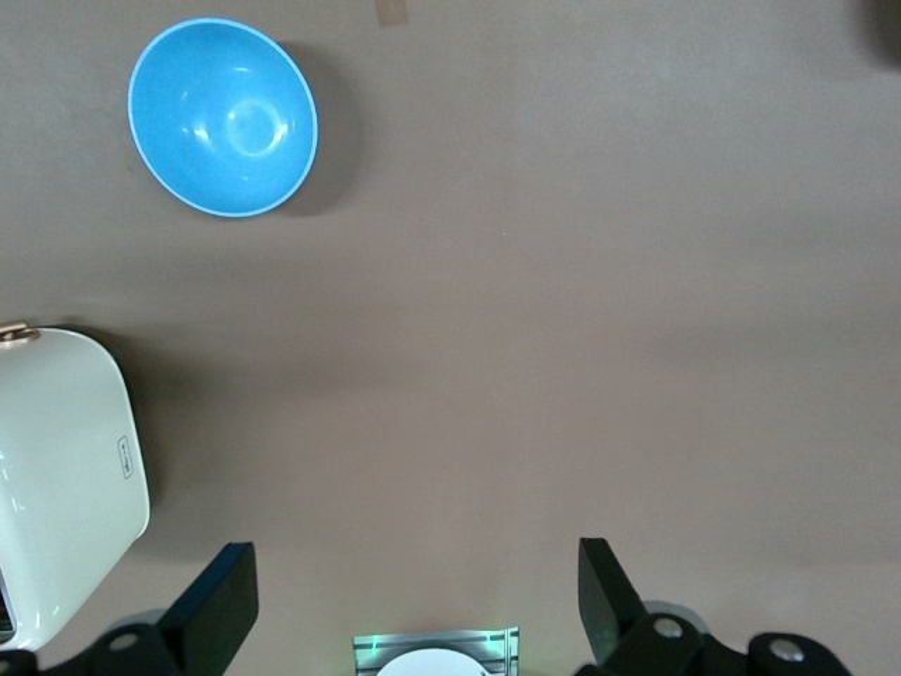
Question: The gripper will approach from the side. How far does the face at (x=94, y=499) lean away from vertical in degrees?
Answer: 3 deg

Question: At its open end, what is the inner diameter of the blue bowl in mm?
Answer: 126 mm

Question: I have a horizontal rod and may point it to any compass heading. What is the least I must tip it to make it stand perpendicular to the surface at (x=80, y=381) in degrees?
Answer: 4 deg

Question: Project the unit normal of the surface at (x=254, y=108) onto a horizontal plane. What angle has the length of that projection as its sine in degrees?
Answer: 7 deg

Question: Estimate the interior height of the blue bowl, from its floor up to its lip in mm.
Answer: 47 mm

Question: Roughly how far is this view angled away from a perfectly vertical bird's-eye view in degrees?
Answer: 19 deg

